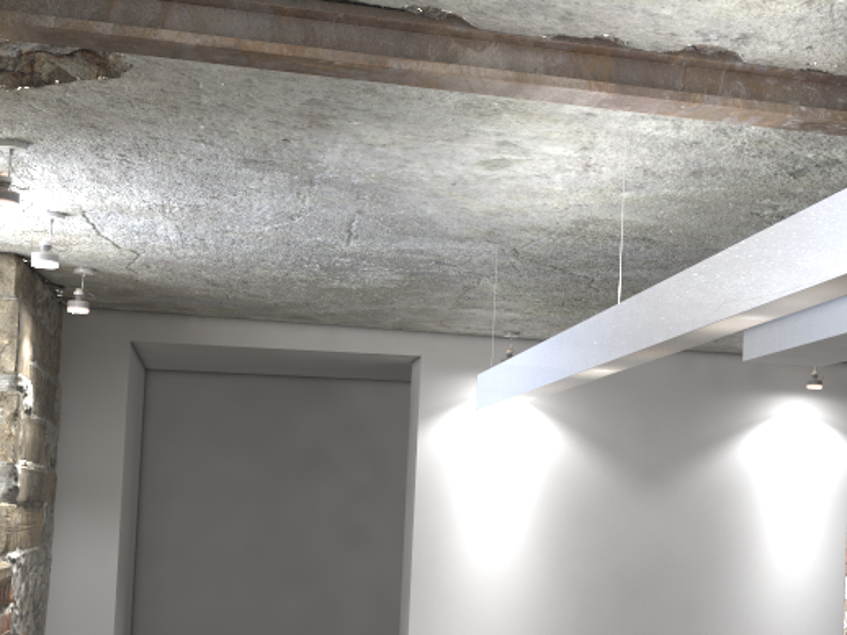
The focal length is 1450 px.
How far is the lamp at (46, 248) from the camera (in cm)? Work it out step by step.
Endpoints: (52, 209), (43, 270)
Real size ≈ 18.3 cm
Apparent size = √((52 - 43)² + (270 - 209)²) = 62 px
Depth = focal length · real size / apparent size = 1450 · 18.3 / 62 = 428.0 cm
